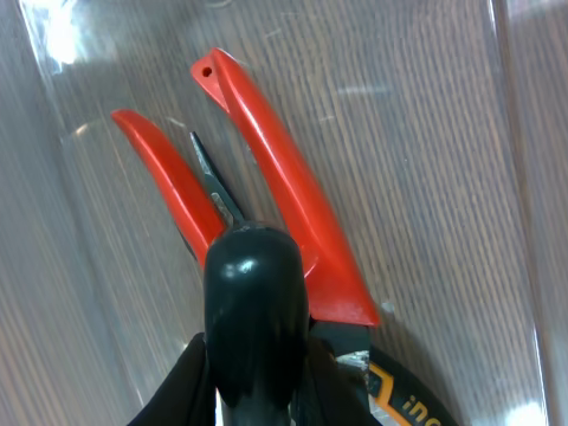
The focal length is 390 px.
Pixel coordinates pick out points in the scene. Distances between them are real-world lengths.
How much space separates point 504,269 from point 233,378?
0.106 meters

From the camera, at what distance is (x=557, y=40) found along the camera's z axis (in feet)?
0.398

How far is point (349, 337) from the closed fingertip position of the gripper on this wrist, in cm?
3.5

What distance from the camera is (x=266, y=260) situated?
73 millimetres

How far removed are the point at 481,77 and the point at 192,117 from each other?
0.098 m

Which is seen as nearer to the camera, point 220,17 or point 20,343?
point 220,17

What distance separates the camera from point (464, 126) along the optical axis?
0.129m

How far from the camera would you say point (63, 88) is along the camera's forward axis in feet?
0.475

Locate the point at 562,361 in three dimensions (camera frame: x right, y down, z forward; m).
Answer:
(0.097, 0.052, 0.140)

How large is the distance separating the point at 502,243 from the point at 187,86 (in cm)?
12.3

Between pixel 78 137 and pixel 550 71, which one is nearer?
pixel 550 71

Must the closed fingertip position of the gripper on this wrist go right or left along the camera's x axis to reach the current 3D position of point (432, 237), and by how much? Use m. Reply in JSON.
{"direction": "right", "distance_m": 0.058}

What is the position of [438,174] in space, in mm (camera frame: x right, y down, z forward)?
(52, -13, 133)

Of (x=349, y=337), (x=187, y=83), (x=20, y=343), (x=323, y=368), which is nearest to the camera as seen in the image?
(x=323, y=368)

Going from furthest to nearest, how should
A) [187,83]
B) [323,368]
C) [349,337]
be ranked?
[187,83] > [349,337] > [323,368]

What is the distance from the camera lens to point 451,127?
13.0 cm

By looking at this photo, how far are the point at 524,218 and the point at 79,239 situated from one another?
0.168 m

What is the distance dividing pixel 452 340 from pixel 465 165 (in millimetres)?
64

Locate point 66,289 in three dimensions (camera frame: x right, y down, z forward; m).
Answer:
(-0.096, 0.034, 0.162)

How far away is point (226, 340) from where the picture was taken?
0.074 meters

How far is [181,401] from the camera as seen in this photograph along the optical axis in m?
0.061

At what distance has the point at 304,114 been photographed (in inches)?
5.32

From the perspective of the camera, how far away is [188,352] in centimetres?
7.9

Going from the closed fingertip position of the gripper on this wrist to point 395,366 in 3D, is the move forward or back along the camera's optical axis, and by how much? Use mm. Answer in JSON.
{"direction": "forward", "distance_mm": 42}

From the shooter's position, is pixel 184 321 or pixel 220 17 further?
pixel 184 321

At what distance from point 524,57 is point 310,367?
0.115 meters

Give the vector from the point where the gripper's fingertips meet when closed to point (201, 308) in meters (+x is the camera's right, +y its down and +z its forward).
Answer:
(-0.027, 0.004, 0.060)
